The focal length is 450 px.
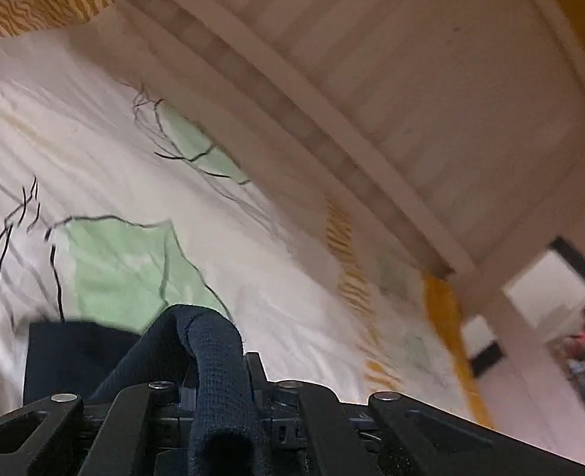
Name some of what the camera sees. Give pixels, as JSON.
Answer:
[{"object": "garment", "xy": [221, 366]}]

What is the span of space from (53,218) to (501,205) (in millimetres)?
1335

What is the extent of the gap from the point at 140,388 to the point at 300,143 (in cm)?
112.2

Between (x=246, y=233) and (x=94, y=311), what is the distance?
0.330 metres

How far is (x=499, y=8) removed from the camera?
1052 millimetres

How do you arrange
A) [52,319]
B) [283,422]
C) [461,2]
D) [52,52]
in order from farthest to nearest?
[461,2] → [52,52] → [52,319] → [283,422]

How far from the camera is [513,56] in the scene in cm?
112.0

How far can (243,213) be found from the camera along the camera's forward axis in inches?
27.23

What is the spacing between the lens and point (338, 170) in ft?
4.033

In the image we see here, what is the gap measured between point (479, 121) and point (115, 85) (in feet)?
3.294

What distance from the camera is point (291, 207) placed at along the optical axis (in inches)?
36.76

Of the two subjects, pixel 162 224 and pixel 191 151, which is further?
pixel 191 151

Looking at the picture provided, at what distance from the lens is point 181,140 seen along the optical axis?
0.729m

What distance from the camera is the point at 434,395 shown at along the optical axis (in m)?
0.820

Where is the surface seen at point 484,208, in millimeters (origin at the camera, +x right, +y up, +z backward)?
(623, 99, -1339)

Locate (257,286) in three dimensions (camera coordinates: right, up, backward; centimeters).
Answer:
(-4.7, -6.5, -60.0)

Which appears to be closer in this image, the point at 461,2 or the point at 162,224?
the point at 162,224

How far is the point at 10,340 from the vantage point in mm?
238
